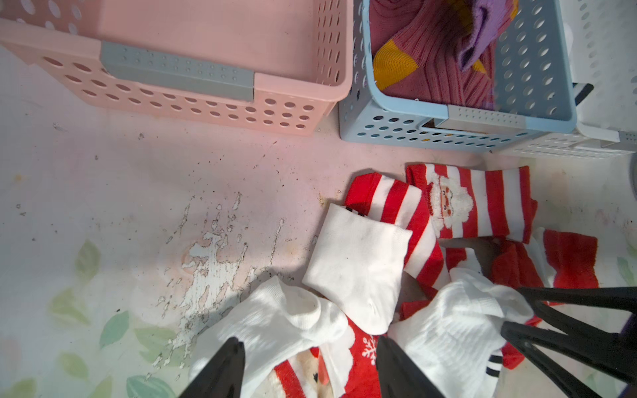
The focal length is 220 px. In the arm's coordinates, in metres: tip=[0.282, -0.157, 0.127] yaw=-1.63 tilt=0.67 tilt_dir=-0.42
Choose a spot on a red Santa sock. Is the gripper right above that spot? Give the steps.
Red Santa sock: at (359, 355)
Where the gripper would land: (281, 295)
Gap right in the image ≈ 0.067 m
Gap up in the image ≈ -0.049 m
Image right, in the arm's axes = (cos(yaw), sin(yaw)) = (cos(-1.63), sin(-1.63)) = (-0.059, -0.998)
Image up, in the arm's axes = (-sin(yaw), cos(yaw)) = (0.998, -0.059)
Move = gap right × image right + gap up × image up = 0.067 × (-0.059, -0.998) + (-0.049) × (0.998, -0.059) = (-0.053, -0.064) m
Target = tip + move = (0.282, -0.157) + (-0.053, -0.064) = (0.229, -0.221) m
Distance to move = √((-0.053)² + (-0.064)²) = 0.083 m
Lined up (within 0.02 m)? 0.083 ≥ 0.02, so no
